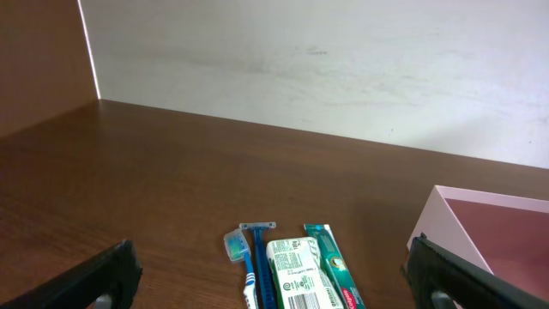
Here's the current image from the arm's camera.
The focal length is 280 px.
Is the toothbrush at (237,247) on the right-hand or left-hand side of the green toothpaste box at (332,264) in this picture?
Left.
Looking at this photo, which direction (right or left) should the gripper shift to avoid the blue razor at (258,227)?
Right.
In the image, which vertical direction moves the gripper toward the green toothpaste box at (332,264)?
Down.
